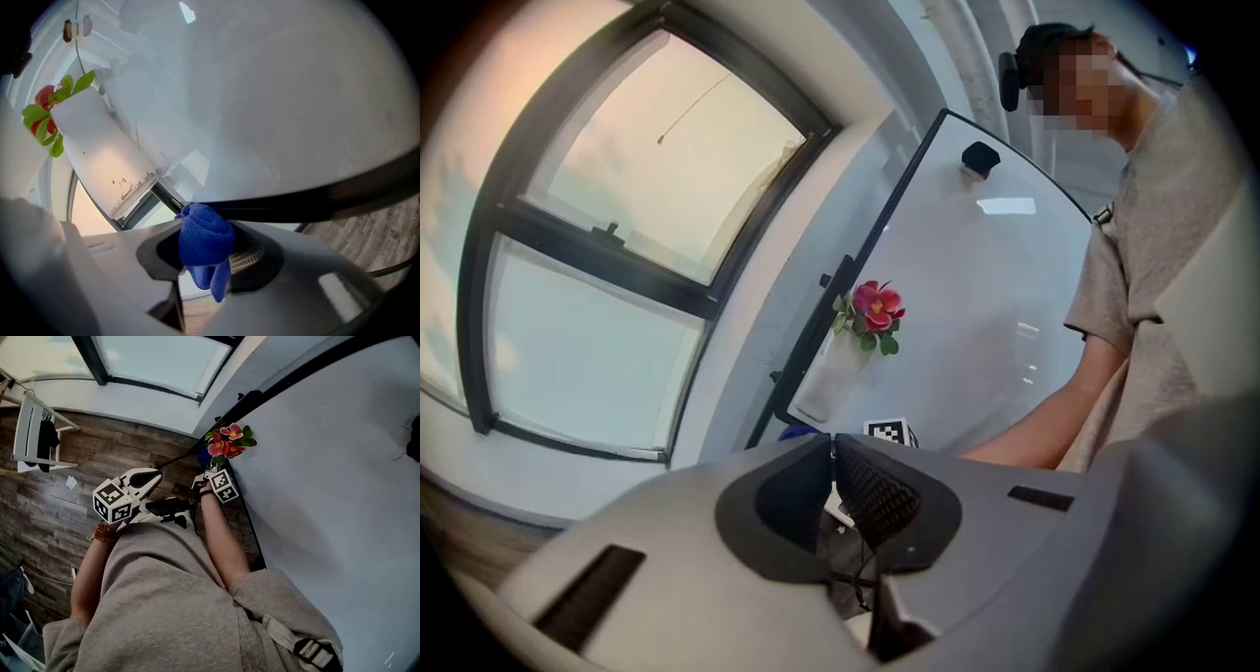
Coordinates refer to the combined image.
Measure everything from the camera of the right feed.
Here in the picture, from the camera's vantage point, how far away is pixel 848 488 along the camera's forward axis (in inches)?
3.66

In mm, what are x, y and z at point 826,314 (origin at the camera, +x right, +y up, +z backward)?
(-23, 38, -331)

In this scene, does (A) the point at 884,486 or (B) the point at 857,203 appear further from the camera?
(B) the point at 857,203

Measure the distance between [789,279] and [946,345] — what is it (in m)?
0.37

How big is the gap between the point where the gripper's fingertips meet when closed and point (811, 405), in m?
0.19

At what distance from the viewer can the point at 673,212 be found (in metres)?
0.46

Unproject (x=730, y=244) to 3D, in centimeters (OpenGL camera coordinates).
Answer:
(-37.7, 31.8, -59.7)

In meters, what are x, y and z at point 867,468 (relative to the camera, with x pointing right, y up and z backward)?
(0.012, -0.058, -0.077)

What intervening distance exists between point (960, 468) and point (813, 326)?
0.29 m

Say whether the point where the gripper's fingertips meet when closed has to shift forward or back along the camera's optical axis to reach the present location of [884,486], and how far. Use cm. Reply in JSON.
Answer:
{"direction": "back", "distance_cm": 4.3}

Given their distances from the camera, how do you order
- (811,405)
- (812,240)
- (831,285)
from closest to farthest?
(811,405)
(831,285)
(812,240)

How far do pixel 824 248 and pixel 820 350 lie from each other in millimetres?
300

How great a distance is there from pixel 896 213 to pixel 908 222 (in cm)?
2.8

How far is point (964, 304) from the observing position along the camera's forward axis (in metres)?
0.34

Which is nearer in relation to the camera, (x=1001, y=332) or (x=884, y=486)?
(x=884, y=486)

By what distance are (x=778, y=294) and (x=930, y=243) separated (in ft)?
1.14

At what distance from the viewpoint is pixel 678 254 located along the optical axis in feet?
1.68

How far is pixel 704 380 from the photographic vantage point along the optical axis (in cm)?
53.5

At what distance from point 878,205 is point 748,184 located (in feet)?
1.53

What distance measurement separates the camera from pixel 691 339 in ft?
1.98

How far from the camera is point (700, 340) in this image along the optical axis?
2.002 ft

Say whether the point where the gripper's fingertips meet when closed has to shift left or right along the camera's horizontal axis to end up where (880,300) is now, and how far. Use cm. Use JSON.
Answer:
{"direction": "right", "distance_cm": 4.2}

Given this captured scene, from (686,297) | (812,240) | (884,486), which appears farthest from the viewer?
(686,297)

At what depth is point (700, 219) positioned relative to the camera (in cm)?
51.7

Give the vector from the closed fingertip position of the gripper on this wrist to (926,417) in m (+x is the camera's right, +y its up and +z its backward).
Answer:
(0.156, -0.100, -0.237)

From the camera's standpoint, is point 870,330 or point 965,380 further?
point 965,380

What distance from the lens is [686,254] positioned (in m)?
0.53
